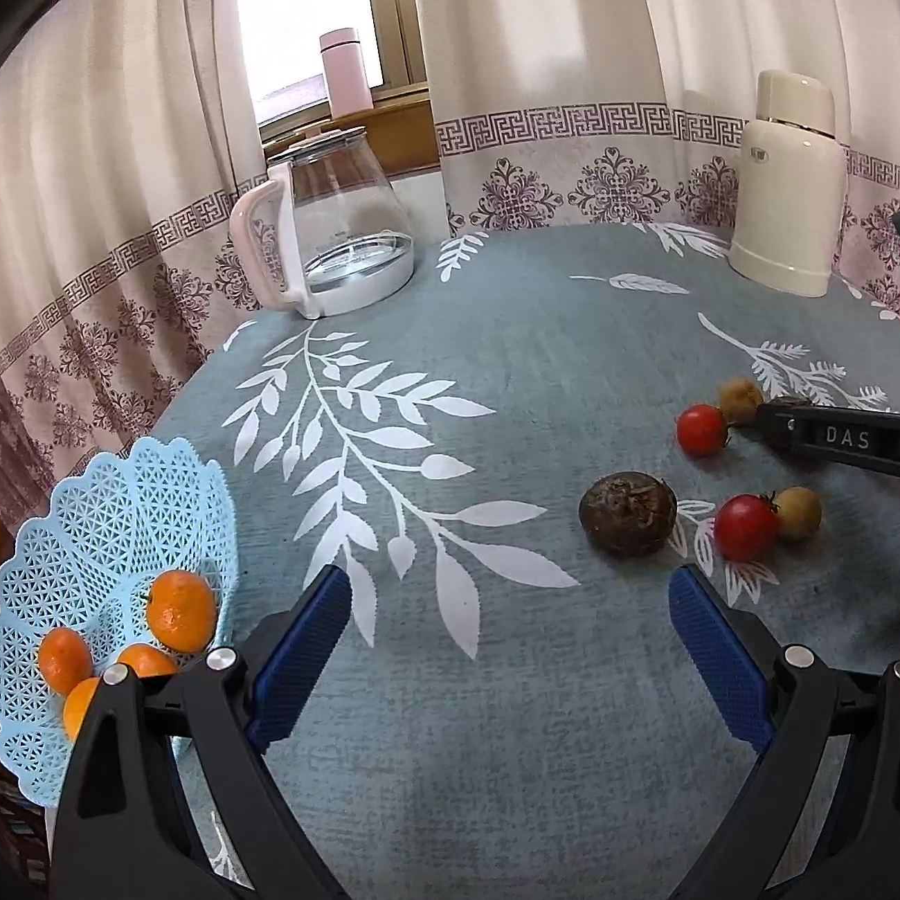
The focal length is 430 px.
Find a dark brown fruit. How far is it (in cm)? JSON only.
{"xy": [628, 514], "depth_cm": 16.8}
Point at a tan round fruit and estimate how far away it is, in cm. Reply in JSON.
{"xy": [797, 504], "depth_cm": 15.8}
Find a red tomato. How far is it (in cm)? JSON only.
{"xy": [747, 523], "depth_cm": 15.4}
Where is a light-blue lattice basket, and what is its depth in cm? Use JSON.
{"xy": [155, 511], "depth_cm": 18.8}
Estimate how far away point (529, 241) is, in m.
0.47
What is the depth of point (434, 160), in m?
0.50
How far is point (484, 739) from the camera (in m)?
0.12
